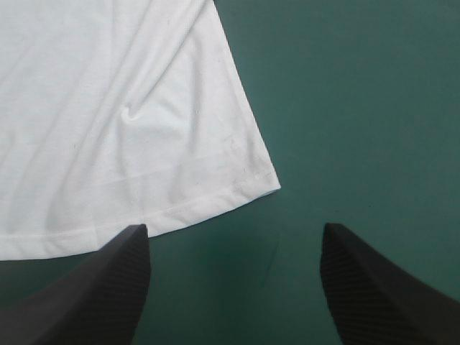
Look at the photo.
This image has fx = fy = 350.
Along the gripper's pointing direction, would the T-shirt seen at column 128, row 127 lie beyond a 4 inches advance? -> Yes.
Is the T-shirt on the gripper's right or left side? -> left
